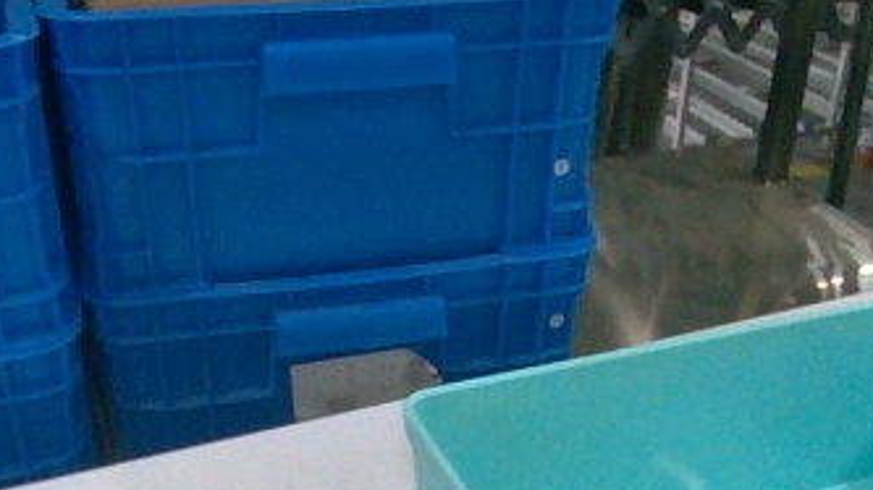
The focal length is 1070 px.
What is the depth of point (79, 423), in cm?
59.7
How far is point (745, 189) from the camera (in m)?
1.576
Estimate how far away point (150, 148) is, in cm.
55.9
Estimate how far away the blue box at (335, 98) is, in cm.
60.1
